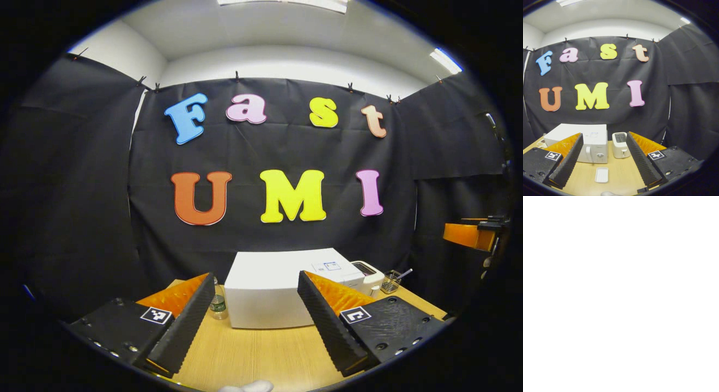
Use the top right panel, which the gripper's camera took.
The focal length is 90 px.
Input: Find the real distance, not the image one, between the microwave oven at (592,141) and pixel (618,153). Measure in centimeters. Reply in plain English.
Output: The distance of the microwave oven at (592,141) from pixel (618,153) is about 23.1 cm.
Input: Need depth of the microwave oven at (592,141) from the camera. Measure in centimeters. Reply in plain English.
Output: From where the picture was taken, the microwave oven at (592,141) is about 39.1 cm away.
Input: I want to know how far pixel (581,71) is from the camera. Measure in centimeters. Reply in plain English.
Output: In camera coordinates, pixel (581,71) has a depth of 81.0 cm.
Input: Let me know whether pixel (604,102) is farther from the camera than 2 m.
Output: no
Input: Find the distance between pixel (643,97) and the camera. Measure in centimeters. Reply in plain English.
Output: The range from the camera to pixel (643,97) is 94.6 cm.
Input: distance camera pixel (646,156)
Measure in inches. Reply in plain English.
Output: From where the picture was taken, pixel (646,156) is about 2.7 in away.
